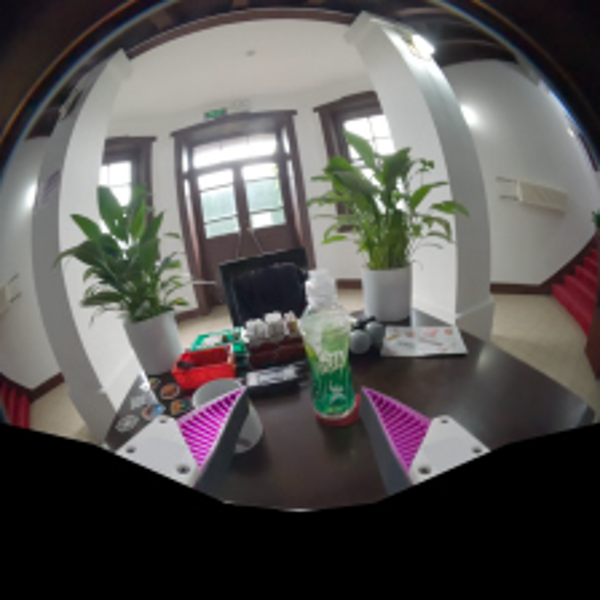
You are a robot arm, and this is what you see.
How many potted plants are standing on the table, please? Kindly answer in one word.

Two

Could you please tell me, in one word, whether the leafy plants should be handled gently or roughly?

Gently

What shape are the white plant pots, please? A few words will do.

Roughly cylindrical

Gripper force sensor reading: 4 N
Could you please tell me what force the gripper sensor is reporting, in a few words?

4 N

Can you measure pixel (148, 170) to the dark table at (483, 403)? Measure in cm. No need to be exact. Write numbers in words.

four hundred ninety-eight centimetres

